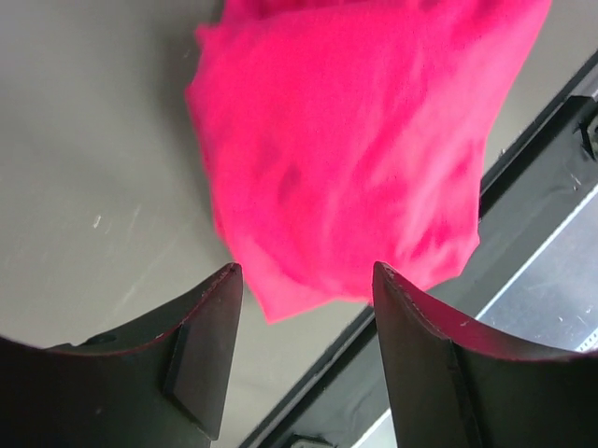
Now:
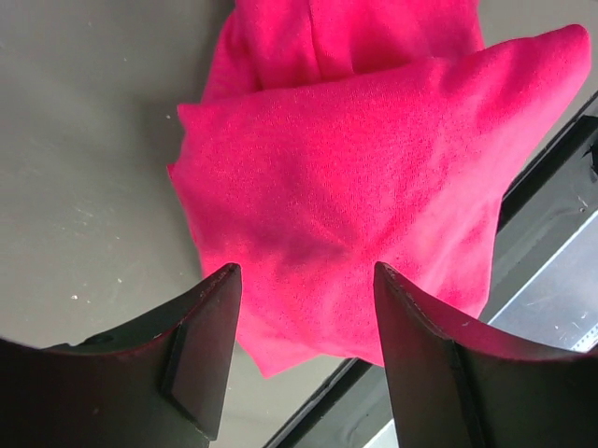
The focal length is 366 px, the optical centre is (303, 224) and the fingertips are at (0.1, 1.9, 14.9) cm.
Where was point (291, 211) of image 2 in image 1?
[288, 127]
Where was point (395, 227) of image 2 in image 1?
[384, 140]
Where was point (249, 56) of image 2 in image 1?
out of view
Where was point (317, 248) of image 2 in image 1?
[315, 164]
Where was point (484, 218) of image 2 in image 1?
[469, 155]
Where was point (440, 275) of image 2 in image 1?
[430, 205]
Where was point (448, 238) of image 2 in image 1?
[435, 162]
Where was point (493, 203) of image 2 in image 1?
[478, 143]
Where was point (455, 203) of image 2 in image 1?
[438, 121]
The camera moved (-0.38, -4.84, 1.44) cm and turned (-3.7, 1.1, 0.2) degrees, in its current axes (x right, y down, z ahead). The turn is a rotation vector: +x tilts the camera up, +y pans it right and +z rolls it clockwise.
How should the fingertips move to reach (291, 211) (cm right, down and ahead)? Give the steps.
Same point in image 1: (288, 127)
Lens distortion: small
With the camera's turn undone = (288, 127) rotated by (3.7, -1.1, -0.2) degrees = (280, 101)
Parallax in y = 101 − 211 = -110 px
Pixels from centre = 101 − 224 = -123 px
Depth = (focal length × move down − pixels from centre × move ahead) / parallax = (366 × (-4.84) − (-123) × 1.44) / (-110) = (-1771.44 − (-177.12)) / (-110) = -1594.32 / (-110) = 14.5 cm
Right of the camera = (x − centre x) × depth / focal length = (291 − 303) × 14.5 / 366 = -0.5 cm
Down from the camera = (y − centre y) × depth / focal length = (211 − 224) × 14.5 / 366 = -0.5 cm
From the fingertips = (right, down, depth) − fingertips = (-0.5, -0.5, 14.5) − (0.1, 1.9, 14.9) = (-0.6, -2.4, -0.4) cm
Between the fingers? no
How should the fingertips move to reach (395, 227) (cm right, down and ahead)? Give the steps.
Same point in image 1: (384, 140)
Lens distortion: small
With the camera's turn undone = (384, 140) rotated by (3.7, -1.1, -0.2) degrees = (378, 115)
Parallax in y = 115 − 227 = -112 px
Pixels from centre = 115 − 224 = -109 px
Depth = (focal length × move down − pixels from centre × move ahead) / parallax = (366 × (-4.84) − (-109) × 1.44) / (-112) = (-1771.44 − (-156.96)) / (-112) = -1614.48 / (-112) = 14.4 cm
Right of the camera = (x − centre x) × depth / focal length = (395 − 303) × 14.4 / 366 = 3.6 cm
Down from the camera = (y − centre y) × depth / focal length = (227 − 224) × 14.4 / 366 = 0.1 cm
From the fingertips = (right, down, depth) − fingertips = (3.6, 0.1, 14.4) − (0.1, 1.9, 14.9) = (3.5, -1.8, -0.5) cm
Between the fingers? maybe
